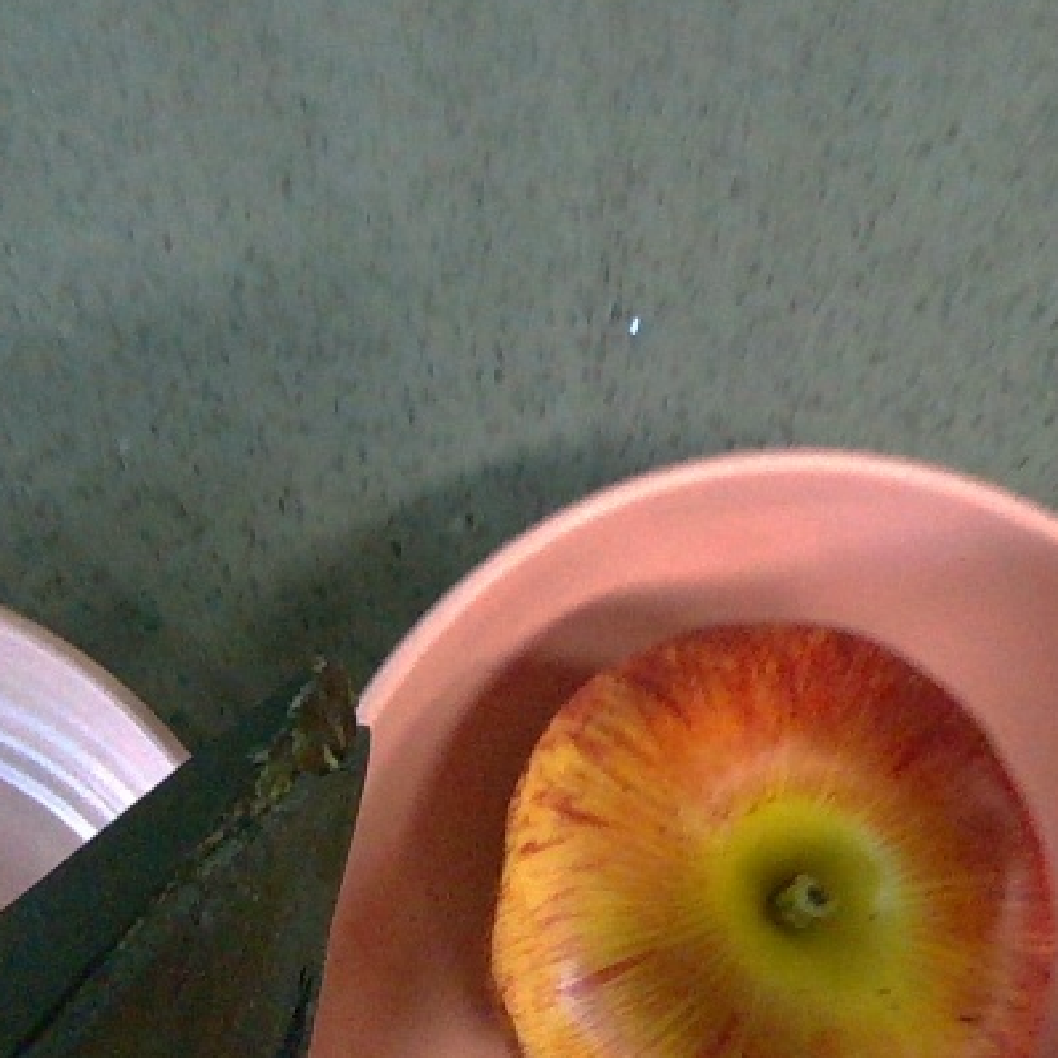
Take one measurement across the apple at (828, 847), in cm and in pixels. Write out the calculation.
Physical size ≈ 6.3 cm
Opposite edges: (506, 847), (1040, 847)
Apparent size = 1040 − 506 = 534 px
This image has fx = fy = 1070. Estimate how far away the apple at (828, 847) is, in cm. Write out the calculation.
Distance = focal length × physical size / apparent size = 1070 × 6.3 / 534 = 12.6 cm
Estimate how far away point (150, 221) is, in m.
0.227
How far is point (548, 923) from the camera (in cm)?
11.9
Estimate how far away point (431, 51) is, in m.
0.260
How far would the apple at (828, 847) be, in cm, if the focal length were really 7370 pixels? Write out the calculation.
Distance = focal length × physical size / apparent size = 7370 × 6.3 / 534 = 86.9 cm
